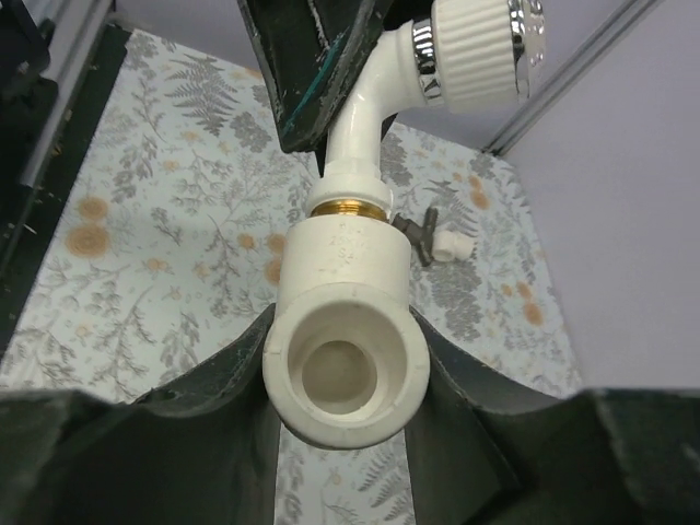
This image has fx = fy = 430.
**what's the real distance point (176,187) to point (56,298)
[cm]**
Approximately 17.8 cm.

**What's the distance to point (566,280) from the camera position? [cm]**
Approximately 70.4 cm.

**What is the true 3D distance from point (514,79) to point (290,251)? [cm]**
Approximately 8.3 cm.

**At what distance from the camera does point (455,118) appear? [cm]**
Approximately 83.5 cm.

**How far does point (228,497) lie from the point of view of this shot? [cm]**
Approximately 7.0 cm.

